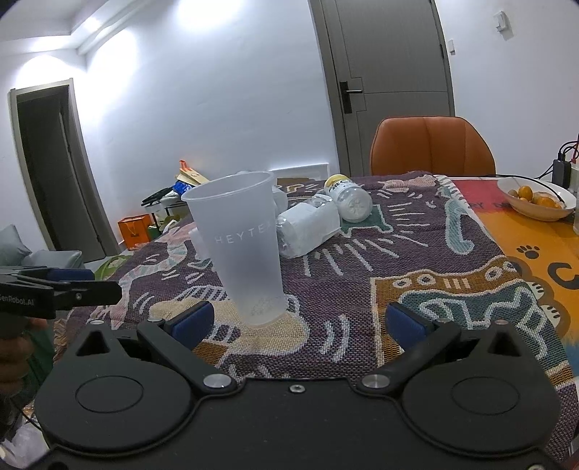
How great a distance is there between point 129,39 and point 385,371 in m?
2.90

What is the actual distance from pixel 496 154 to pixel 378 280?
1.30 meters

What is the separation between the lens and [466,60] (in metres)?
1.10

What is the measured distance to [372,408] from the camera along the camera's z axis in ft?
0.15

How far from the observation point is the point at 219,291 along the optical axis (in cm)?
36.0

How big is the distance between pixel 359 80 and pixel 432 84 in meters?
0.53

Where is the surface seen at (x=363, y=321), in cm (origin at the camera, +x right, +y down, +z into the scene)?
(6.6, 8.3, 26.0)

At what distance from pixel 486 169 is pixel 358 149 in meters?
1.16

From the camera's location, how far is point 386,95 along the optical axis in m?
1.61

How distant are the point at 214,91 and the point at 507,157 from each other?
6.562 ft

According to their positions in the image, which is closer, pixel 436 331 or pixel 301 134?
pixel 436 331

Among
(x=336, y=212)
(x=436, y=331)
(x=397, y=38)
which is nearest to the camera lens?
(x=436, y=331)

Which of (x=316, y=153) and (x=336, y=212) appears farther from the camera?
(x=316, y=153)

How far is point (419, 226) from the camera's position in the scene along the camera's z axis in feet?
1.36

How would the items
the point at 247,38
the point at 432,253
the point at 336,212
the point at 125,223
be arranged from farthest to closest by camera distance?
the point at 125,223 > the point at 247,38 > the point at 336,212 > the point at 432,253

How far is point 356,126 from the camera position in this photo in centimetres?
175.7

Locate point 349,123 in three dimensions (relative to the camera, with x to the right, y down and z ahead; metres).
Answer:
(0.364, -0.817, 1.756)

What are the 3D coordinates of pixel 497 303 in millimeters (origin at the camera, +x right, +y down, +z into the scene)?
(214, 68, 226)

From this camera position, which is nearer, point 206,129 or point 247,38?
point 247,38

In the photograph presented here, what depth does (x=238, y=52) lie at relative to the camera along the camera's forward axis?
1625 mm

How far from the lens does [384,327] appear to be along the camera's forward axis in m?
0.25

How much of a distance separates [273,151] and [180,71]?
3.502ft

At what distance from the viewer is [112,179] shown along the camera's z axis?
2.32 metres
